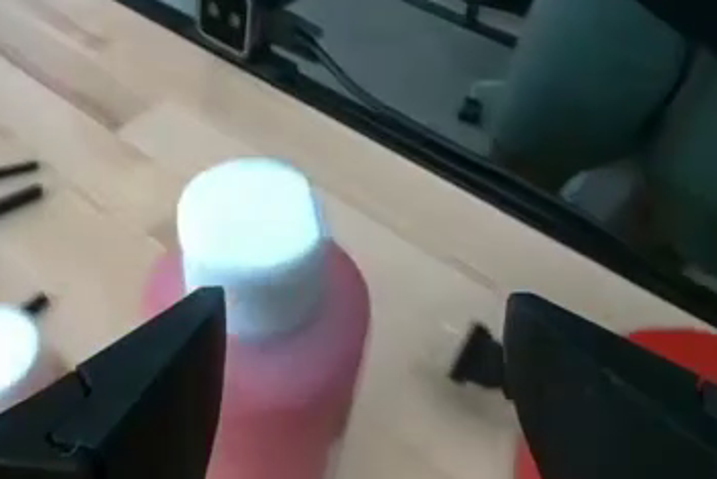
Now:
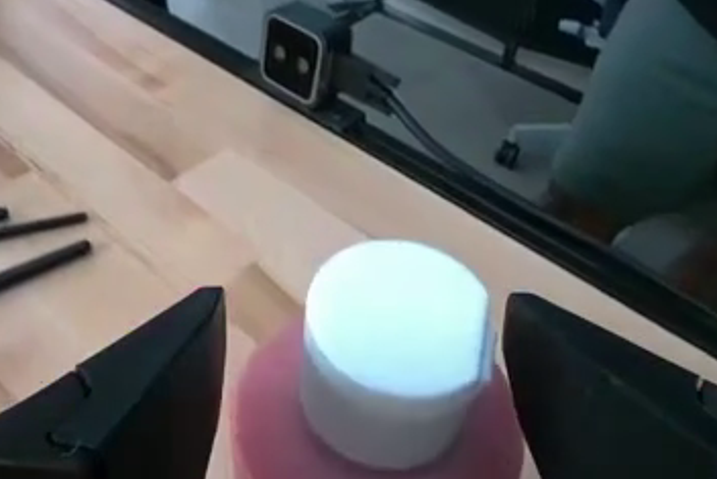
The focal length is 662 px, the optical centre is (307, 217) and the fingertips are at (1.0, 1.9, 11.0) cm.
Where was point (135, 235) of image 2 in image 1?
[84, 180]
